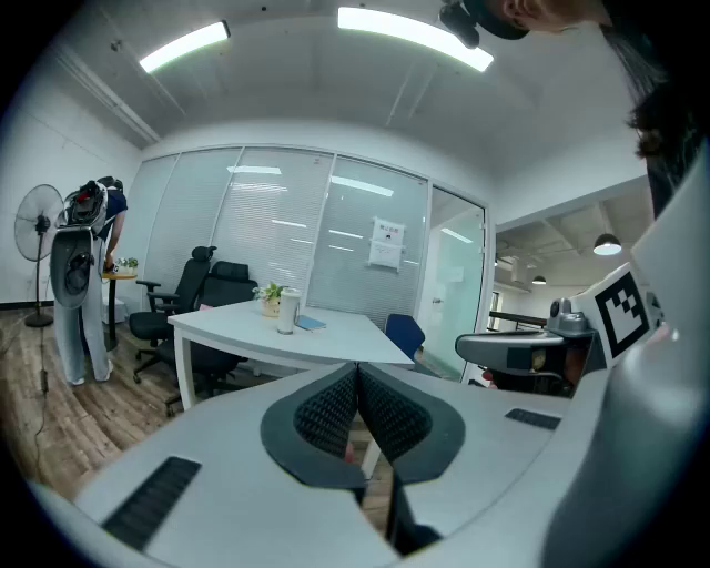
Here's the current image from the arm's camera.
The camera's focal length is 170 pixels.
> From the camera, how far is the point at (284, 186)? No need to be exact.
Around 1.57 m.
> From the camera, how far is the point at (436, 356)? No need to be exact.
Around 1.96 m.
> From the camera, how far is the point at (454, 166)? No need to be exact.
Around 1.89 m.
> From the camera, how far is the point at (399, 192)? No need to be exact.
Around 1.77 m.
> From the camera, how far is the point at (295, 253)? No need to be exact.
Around 1.57 m.
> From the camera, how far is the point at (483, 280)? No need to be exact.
Around 1.95 m.
